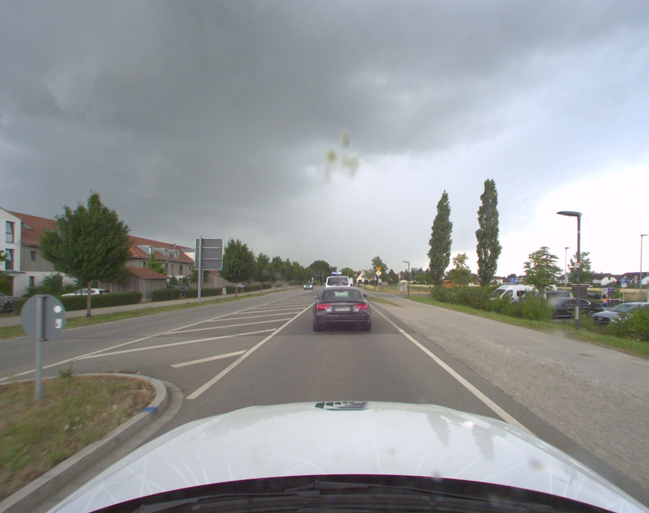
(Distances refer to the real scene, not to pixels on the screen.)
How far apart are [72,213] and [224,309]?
30.7 feet

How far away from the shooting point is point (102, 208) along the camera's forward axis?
1909 centimetres

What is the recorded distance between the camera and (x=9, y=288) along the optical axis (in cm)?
3234

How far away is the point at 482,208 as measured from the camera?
1897 inches

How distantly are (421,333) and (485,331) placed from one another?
2840 mm

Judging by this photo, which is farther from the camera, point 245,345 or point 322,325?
point 322,325

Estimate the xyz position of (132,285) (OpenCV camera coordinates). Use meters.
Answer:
(-20.52, 3.22, 34.95)

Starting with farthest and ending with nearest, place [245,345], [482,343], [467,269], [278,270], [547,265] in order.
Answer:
[278,270]
[467,269]
[547,265]
[482,343]
[245,345]

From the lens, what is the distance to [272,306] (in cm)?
2057

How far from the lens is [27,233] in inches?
1535

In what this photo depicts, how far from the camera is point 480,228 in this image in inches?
1905

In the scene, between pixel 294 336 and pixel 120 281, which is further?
pixel 120 281

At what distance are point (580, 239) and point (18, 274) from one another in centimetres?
4931

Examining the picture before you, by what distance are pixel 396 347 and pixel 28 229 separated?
162 feet

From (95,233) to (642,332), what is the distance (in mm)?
25687

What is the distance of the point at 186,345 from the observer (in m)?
7.85

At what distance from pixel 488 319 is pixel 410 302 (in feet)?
42.0

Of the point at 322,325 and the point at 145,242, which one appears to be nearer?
the point at 322,325

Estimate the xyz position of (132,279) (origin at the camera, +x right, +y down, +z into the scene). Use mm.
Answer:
(-20510, 2587, 34957)

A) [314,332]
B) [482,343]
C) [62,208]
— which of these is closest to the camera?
[482,343]

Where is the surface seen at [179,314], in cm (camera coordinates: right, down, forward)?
(-728, 293, 1623)

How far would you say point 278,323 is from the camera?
39.2ft

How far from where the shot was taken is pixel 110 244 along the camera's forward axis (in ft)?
59.9
